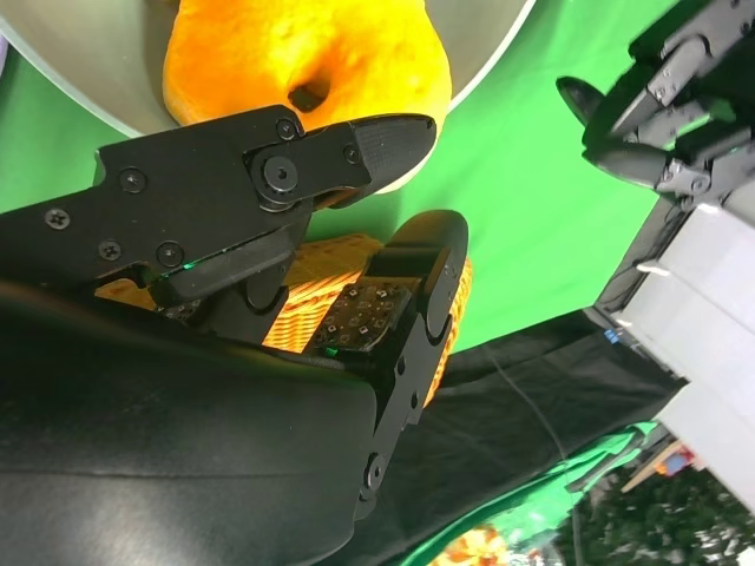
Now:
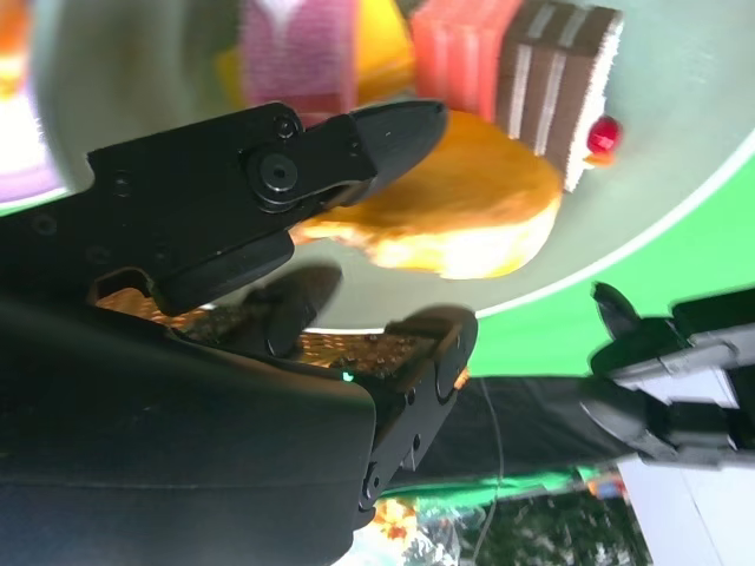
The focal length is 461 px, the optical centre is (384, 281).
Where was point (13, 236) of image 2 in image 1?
on the gripper
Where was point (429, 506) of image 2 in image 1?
[510, 522]
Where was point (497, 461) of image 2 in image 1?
[553, 445]
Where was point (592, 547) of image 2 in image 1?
[693, 538]
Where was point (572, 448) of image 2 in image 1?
[620, 404]
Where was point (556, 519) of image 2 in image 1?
[643, 523]
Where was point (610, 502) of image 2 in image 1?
[684, 476]
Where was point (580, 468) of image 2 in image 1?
[638, 423]
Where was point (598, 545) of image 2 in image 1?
[698, 533]
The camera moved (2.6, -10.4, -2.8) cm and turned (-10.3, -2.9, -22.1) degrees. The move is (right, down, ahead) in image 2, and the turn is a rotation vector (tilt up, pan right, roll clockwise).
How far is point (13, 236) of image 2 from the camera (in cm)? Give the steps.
Match in image 1: it moves with the camera, so can't triangulate
Depth ~ 5.9 cm
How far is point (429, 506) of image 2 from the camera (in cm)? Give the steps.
Match in image 1: (510, 522)
Lens distortion: small
Without the rotation = (510, 522) rotated by (10.3, 2.9, 22.1) degrees = (445, 459)
Shift in y = 459 - 506 = -47 px
Pixels from centre = 459 - 281 = 178 px
Depth = (focal length * move down - pixels from centre * move ahead) / shift = (461 * (-10.4) - 178 * (-2.8)) / (-47) = (-4794.4 - (-498.4)) / (-47) = -4296 / (-47) = 91.4 cm
